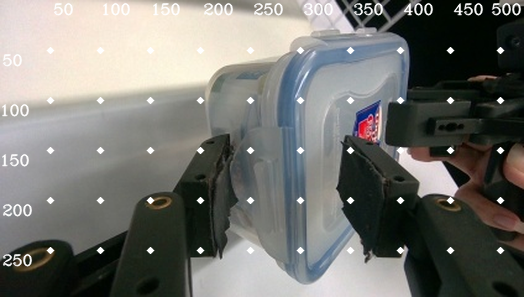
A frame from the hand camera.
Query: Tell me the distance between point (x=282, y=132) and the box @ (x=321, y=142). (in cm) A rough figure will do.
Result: 2
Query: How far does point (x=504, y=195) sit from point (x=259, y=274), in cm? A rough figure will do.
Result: 18
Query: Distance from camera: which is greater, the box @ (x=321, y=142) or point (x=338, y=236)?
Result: point (x=338, y=236)
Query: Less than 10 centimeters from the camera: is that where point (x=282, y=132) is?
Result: yes
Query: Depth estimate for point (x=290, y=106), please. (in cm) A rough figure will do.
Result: 8
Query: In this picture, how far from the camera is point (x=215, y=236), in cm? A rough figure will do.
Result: 8
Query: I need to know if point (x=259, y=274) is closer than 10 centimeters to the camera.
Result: no
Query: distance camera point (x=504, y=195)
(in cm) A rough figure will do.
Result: 19
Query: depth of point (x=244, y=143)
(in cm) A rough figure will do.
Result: 10
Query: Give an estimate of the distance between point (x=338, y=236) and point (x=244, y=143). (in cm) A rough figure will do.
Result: 8
